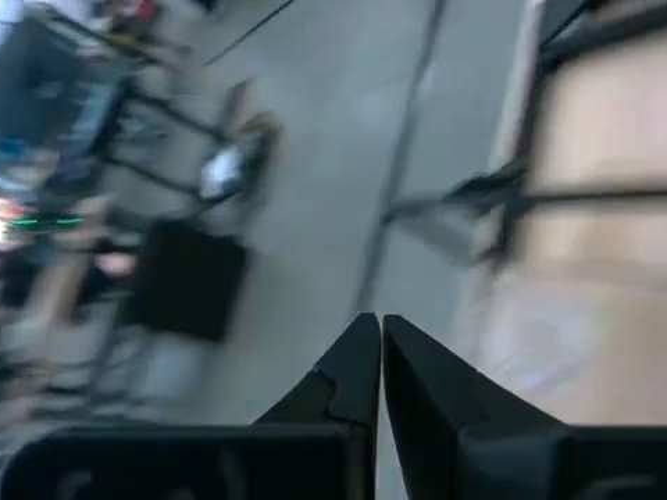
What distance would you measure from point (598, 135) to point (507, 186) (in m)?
0.09

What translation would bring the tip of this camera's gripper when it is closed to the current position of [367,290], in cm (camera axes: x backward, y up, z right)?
(-172.6, -14.7, 12.8)

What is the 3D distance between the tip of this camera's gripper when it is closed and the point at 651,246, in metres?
0.32

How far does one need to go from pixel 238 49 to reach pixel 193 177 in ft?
5.18

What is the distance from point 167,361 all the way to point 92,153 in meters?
1.35

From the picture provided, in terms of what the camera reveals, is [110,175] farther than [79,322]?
Yes

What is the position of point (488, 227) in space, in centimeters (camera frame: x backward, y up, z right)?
(-42.8, 2.2, 14.8)

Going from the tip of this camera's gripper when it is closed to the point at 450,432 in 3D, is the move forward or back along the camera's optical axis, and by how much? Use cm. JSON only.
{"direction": "back", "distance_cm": 5.1}

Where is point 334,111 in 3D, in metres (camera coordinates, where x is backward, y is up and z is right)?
(-2.545, 0.779, 0.005)

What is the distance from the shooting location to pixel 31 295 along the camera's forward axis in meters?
2.66

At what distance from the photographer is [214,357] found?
262.5 cm

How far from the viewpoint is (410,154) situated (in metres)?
1.92

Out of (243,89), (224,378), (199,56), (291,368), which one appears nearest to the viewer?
(291,368)

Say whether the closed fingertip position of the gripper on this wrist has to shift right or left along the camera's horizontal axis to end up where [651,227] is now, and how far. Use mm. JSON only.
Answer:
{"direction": "right", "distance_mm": 231}

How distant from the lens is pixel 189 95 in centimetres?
367.0

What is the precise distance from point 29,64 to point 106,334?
1.55m

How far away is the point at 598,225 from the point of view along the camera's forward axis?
0.37 meters

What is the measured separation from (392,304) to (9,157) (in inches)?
96.08

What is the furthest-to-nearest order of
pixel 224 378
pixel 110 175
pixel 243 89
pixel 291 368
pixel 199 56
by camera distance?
pixel 199 56 → pixel 243 89 → pixel 110 175 → pixel 224 378 → pixel 291 368

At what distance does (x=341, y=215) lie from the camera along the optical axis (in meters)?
2.15

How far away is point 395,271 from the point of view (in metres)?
1.75

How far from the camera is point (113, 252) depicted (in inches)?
105.63

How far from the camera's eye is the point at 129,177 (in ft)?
9.88

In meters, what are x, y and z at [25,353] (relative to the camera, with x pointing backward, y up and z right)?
(-2.383, -0.551, -1.635)

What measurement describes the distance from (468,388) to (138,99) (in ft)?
10.34

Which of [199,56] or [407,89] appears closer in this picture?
[407,89]

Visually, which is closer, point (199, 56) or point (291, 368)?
point (291, 368)
